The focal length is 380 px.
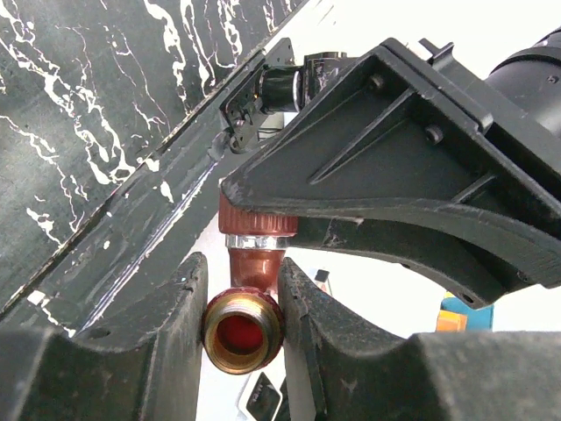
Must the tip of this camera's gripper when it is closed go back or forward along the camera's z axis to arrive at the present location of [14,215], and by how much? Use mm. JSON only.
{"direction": "forward", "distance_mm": 115}

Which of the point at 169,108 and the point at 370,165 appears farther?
the point at 169,108

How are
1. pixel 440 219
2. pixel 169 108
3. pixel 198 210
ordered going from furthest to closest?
pixel 198 210 > pixel 169 108 > pixel 440 219

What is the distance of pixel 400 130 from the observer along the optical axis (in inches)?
5.73

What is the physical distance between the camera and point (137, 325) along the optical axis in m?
0.08

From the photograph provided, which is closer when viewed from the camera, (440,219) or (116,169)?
(440,219)

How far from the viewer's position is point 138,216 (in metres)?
0.38

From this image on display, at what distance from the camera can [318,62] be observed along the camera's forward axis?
1.502 feet

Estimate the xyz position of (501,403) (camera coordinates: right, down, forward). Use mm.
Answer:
(18, 15, 31)

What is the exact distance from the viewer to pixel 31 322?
0.29 meters

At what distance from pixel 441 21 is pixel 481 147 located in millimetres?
664

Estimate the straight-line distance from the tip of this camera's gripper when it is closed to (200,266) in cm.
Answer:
2.7

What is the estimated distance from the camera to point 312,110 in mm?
148

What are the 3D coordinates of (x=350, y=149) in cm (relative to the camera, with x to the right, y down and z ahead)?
(2.5, -2.2, 14.0)

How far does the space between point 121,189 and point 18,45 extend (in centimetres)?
14.3

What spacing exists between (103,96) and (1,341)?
13.12 inches

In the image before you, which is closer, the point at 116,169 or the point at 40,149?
the point at 40,149

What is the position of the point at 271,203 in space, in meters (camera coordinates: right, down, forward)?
(-0.004, -0.003, 0.144)

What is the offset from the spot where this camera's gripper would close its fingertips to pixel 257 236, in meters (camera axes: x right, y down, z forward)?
(0.005, -0.008, 0.009)

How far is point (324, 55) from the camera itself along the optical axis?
0.46 m

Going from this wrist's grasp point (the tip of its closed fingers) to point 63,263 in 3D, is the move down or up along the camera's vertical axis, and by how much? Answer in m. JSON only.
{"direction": "down", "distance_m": 0.026}

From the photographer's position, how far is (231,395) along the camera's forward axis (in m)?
0.55

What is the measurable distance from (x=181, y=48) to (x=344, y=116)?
0.30 meters

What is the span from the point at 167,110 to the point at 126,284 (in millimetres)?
184

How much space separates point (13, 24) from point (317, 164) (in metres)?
0.25

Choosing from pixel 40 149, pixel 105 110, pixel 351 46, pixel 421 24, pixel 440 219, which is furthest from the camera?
pixel 351 46

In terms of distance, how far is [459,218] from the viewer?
124mm
